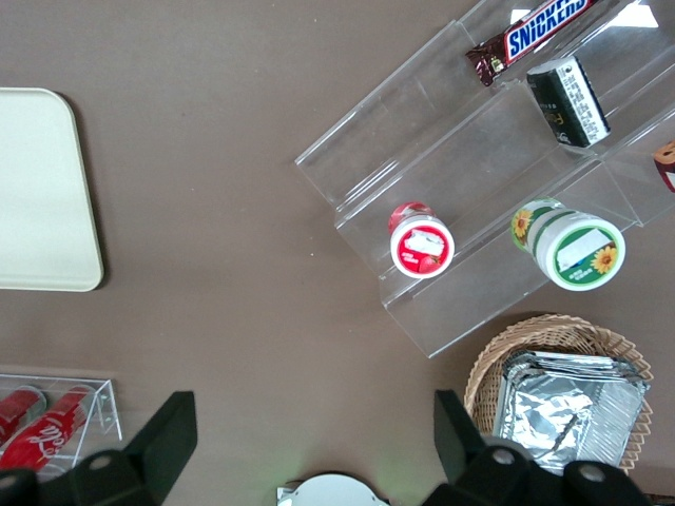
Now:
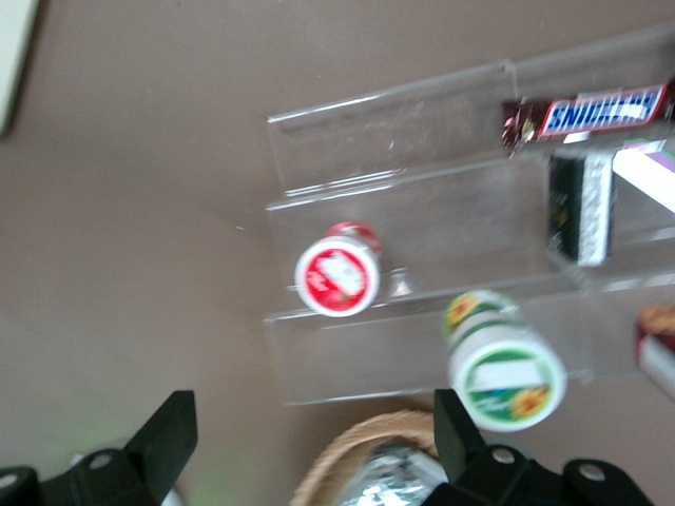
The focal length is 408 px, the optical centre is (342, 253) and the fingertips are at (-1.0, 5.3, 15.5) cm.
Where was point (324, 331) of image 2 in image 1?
[426, 293]
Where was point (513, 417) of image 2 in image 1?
[601, 273]
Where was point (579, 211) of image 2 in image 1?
[570, 106]
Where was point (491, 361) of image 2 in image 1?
[565, 244]
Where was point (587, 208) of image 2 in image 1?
[575, 101]
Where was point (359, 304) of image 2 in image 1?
[447, 257]
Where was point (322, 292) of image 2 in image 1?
[418, 263]
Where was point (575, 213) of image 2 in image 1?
[568, 109]
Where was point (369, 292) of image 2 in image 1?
[450, 245]
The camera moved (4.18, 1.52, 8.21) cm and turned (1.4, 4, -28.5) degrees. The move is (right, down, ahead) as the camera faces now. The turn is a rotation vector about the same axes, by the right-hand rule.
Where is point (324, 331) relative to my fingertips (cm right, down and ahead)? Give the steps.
Same point in image 1: (426, 293)
Lens distortion: small
With the camera's turn undone = (426, 293) rotated by (-1.4, -4, 28.5) degrees = (367, 330)
Parallax in x = 367 - 324 = 43 px
Pixels from centre = 367 - 342 = 25 px
Depth = (focal length × move right - pixels from centre × move ahead) / parallax = (408 × 4.18 - 25 × 8.21) / 43 = (1705.44 - 205.25) / 43 = 1500.19 / 43 = 34.9 cm
Right of the camera = (x - centre x) × depth / focal length = (324 - 342) × 34.9 / 408 = -1.5 cm
Down from the camera = (y - centre y) × depth / focal length = (331 - 253) × 34.9 / 408 = 6.7 cm
From the fingertips = (right, down, depth) - fingertips = (-1.5, 6.7, 34.9) - (-1.0, 5.3, 15.5) = (-0.5, 1.4, 19.4) cm
Would closing now pinch that exact spot? no
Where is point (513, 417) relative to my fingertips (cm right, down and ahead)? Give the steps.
Same point in image 1: (601, 273)
Lens distortion: small
With the camera's turn undone = (601, 273) rotated by (-1.4, -4, 28.5) degrees = (524, 392)
Parallax in y = 392 - 417 = -25 px
Pixels from centre = 392 - 253 = 139 px
Depth = (focal length × move down - pixels from centre × move ahead) / parallax = (408 × 1.52 - 139 × 8.21) / (-25) = (620.16 - 1141.19) / (-25) = -521.03 / (-25) = 20.8 cm
Right of the camera ≈ 8.8 cm
Down from the camera ≈ 8.5 cm
From the fingertips = (right, down, depth) - fingertips = (8.8, 8.5, 20.8) - (-1.0, 5.3, 15.5) = (9.8, 3.2, 5.3) cm
Would closing now pinch that exact spot? no
